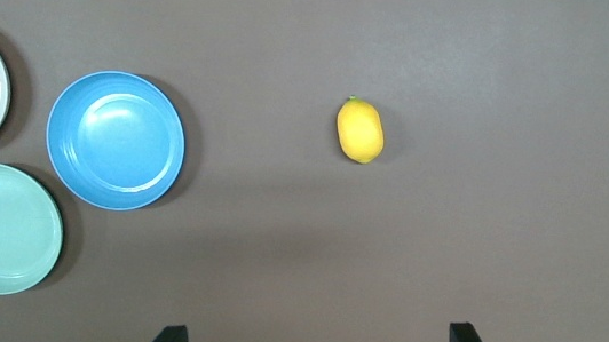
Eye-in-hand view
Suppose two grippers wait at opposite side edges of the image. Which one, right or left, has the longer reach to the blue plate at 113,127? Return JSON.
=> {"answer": "right"}
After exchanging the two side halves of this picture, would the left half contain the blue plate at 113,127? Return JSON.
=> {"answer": "no"}
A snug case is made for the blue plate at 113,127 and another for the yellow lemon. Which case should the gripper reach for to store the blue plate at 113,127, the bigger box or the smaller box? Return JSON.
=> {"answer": "the bigger box"}
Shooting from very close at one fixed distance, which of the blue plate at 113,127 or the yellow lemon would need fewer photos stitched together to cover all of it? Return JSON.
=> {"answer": "the yellow lemon"}
